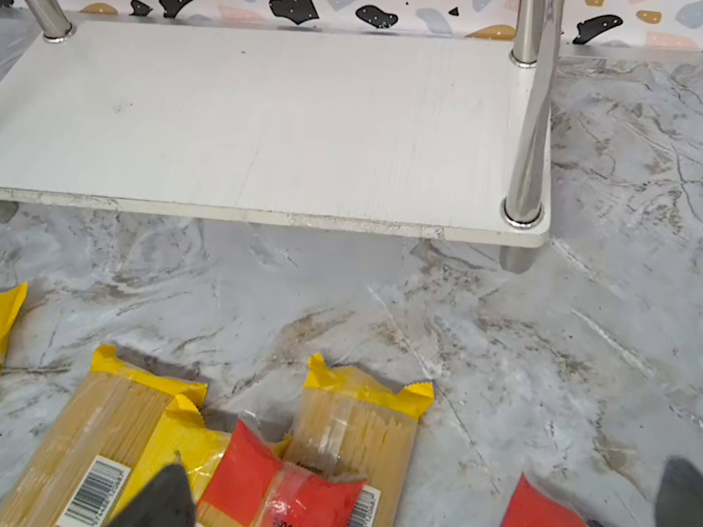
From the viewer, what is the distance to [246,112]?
498 millimetres

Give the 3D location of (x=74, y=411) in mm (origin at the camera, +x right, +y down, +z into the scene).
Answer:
(-179, 87, 436)

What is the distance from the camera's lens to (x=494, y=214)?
0.41 m

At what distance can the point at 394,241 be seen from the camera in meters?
0.49

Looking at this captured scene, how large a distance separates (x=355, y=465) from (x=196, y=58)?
36.4cm

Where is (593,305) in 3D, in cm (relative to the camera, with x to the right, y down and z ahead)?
(18.5, 2.9, 43.3)

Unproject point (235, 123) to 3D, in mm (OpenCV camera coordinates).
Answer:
(-94, -112, 493)

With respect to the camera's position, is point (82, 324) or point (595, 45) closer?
point (82, 324)

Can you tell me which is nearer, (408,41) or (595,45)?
(408,41)

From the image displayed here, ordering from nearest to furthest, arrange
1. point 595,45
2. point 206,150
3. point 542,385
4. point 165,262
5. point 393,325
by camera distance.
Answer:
point 542,385, point 393,325, point 206,150, point 165,262, point 595,45

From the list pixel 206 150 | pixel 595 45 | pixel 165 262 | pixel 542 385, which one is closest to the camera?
pixel 542 385

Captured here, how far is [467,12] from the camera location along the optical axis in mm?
610

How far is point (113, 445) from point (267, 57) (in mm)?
313

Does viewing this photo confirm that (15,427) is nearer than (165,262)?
Yes

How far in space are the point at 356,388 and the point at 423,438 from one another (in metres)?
0.06

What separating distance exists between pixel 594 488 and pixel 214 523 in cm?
22.8

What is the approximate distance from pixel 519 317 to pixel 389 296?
4.00 inches

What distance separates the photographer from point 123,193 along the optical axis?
0.47m

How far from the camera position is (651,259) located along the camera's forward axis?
1.453 ft

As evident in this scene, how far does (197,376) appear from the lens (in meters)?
0.46

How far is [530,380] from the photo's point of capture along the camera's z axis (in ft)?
1.36

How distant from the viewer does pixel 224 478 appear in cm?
37.9

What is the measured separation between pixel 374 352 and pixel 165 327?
0.538 feet
